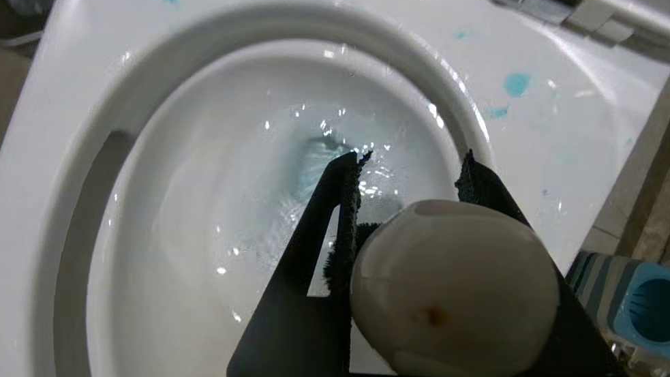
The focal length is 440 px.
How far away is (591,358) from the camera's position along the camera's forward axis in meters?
0.068

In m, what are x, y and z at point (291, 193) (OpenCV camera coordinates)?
(-0.045, 0.005, 0.476)

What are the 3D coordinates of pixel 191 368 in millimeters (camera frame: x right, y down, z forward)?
(-126, 160, 400)

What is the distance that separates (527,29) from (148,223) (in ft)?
1.115

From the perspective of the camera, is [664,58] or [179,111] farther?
[179,111]

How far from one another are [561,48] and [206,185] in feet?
1.052

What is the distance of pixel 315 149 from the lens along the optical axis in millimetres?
482

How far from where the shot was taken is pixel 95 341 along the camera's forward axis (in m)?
0.353

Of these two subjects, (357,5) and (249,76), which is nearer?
(357,5)

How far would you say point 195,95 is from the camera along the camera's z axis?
14.81 inches

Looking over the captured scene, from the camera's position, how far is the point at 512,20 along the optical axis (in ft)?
0.946

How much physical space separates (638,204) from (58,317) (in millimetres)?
768

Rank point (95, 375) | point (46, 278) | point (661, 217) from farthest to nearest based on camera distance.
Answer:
1. point (661, 217)
2. point (95, 375)
3. point (46, 278)

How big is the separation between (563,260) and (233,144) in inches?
11.83

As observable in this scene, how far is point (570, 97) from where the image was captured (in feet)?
0.940

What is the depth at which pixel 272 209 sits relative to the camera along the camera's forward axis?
46.4 centimetres

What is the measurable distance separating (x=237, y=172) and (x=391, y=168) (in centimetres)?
15.0

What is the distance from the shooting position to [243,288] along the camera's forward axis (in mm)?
440

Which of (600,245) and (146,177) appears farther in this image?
(600,245)

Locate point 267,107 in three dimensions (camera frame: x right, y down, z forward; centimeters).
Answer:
(-6.1, -7.5, 41.6)

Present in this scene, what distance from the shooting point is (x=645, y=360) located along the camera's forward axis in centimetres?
57.0

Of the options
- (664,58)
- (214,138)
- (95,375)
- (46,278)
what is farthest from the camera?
(214,138)

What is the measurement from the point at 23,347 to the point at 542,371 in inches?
13.13
